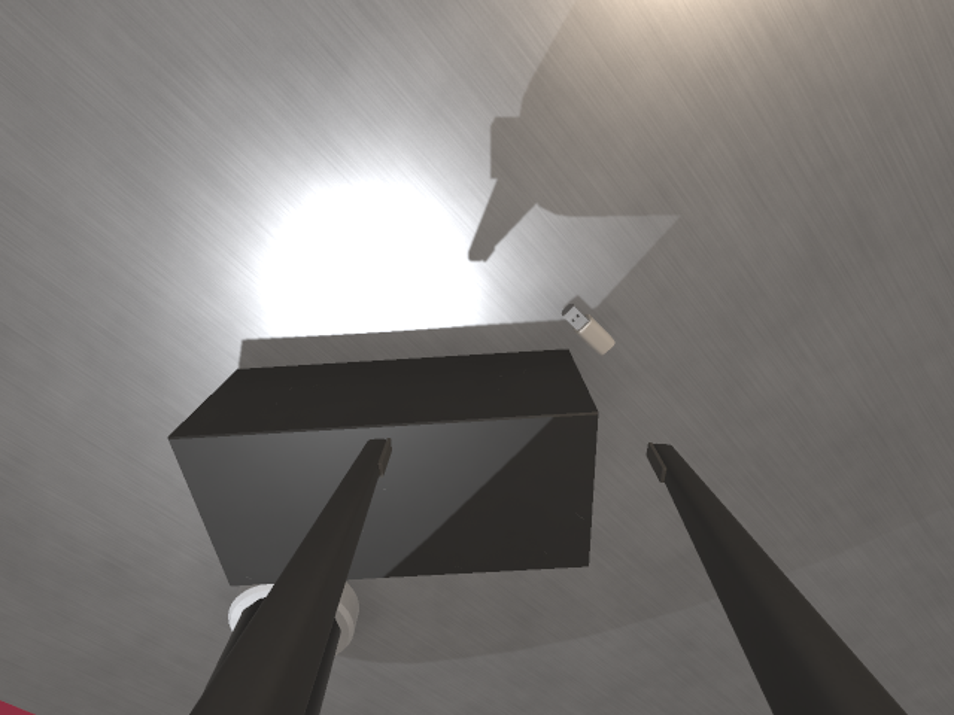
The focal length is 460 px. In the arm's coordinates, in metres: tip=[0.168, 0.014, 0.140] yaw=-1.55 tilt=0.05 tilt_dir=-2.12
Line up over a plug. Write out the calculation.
Plug: at (588, 329)
Where the gripper would land: (498, 324)
Offset right in the image ≈ 0.046 m
Offset up in the image ≈ 0.002 m
Image right, in the arm's axes = (cos(yaw), sin(yaw)) = (cos(-1.55), sin(-1.55)) = (0.021, -1.000)
Image up, in the arm's axes = (-sin(yaw), cos(yaw)) = (1.000, 0.021)
Move = offset right × image right + offset up × image up = 0.046 × (0.021, -1.000) + 0.002 × (1.000, 0.021) = (0.003, -0.046) m
New position = tip + move = (0.168, 0.014) + (0.003, -0.046) = (0.171, -0.032) m
Length of the move = √(0.003² + (-0.046)²) = 0.046 m
Already lined up (within 0.02 m)? 0.046 ≥ 0.02, so no
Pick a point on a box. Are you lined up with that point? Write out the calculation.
Box: at (443, 484)
Where the gripper would land: (498, 324)
Offset right in the image ≈ -0.029 m
Offset up in the image ≈ -0.053 m
Image right, in the arm's axes = (cos(yaw), sin(yaw)) = (cos(-1.55), sin(-1.55)) = (0.021, -1.000)
Image up, in the arm's axes = (-sin(yaw), cos(yaw)) = (1.000, 0.021)
Move = offset right × image right + offset up × image up = -0.029 × (0.021, -1.000) + (-0.053) × (1.000, 0.021) = (-0.054, 0.028) m
New position = tip + move = (0.168, 0.014) + (-0.054, 0.028) = (0.114, 0.042) m
Length of the move = √((-0.054)² + 0.028²) = 0.061 m
Lined up (within 0.02 m)? 0.061 ≥ 0.02, so no
